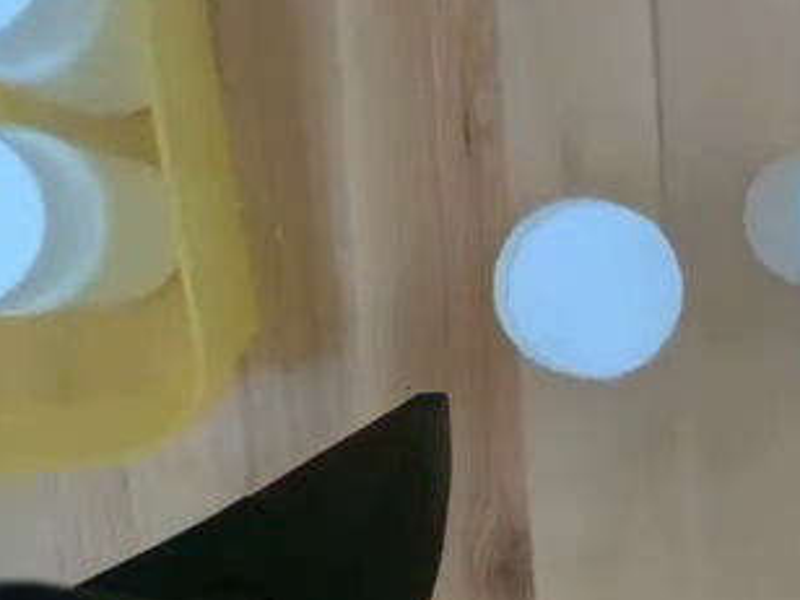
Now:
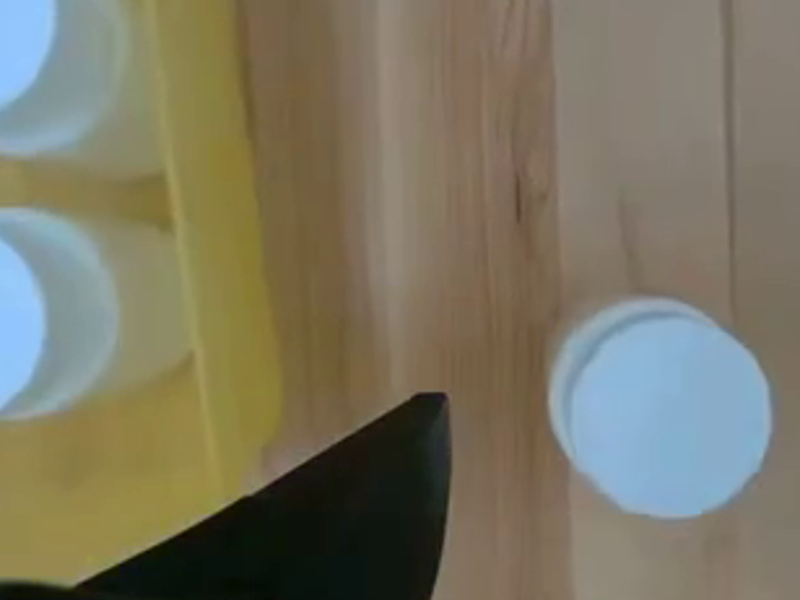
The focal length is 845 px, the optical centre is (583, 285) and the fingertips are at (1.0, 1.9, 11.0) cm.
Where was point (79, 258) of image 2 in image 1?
[72, 169]
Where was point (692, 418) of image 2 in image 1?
[614, 287]
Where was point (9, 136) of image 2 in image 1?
out of view
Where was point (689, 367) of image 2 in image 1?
[617, 249]
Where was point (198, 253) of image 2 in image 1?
[183, 183]
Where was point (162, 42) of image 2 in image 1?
out of view
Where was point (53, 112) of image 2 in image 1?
[38, 44]
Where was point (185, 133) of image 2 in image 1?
[167, 69]
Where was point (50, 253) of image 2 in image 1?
[46, 160]
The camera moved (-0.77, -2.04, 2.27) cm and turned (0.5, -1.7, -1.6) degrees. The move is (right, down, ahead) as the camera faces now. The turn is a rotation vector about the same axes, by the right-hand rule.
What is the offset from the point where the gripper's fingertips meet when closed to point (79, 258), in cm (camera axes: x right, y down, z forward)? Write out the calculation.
Same point in image 1: (72, 169)
Lens distortion: small
Without the rotation = (72, 169) rotated by (-0.5, 1.7, 1.6) degrees = (109, 165)
Shift in y = 165 - 258 = -93 px
Pixels from centre = 165 - 285 = -120 px
Depth = (focal length · move down - pixels from centre · move ahead) / shift = (845 · (-2.04) - (-120) · 2.27) / (-93) = (-1723.8 - (-272.4)) / (-93) = -1451.4 / (-93) = 15.6 cm
Right of the camera = (x - centre x) · depth / focal length = (79 - 583) · 15.6 / 845 = -9.3 cm
Down from the camera = (y - centre y) · depth / focal length = (258 - 285) · 15.6 / 845 = -0.5 cm
From the fingertips = (right, down, depth) - fingertips = (-9.3, -0.5, 15.6) - (1.0, 1.9, 11.0) = (-10.3, -2.4, 4.6) cm
Between the fingers? no
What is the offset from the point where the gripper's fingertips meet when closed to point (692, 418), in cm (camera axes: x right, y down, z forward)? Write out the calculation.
Same point in image 1: (614, 287)
Lens distortion: small
Without the rotation = (614, 287) rotated by (-0.5, 1.7, 1.6) degrees = (639, 296)
Shift in y = 296 - 418 = -122 px
Pixels from centre = 296 - 285 = 11 px
Depth = (focal length · move down - pixels from centre · move ahead) / shift = (845 · (-2.04) - 11 · 2.27) / (-122) = (-1723.8 - 24.97) / (-122) = -1748.77 / (-122) = 14.3 cm
Right of the camera = (x - centre x) · depth / focal length = (692 - 583) · 14.3 / 845 = 1.8 cm
Down from the camera = (y - centre y) · depth / focal length = (418 - 285) · 14.3 / 845 = 2.3 cm
From the fingertips = (right, down, depth) - fingertips = (1.8, 2.3, 14.3) - (1.0, 1.9, 11.0) = (0.8, 0.4, 3.3) cm
Between the fingers? no
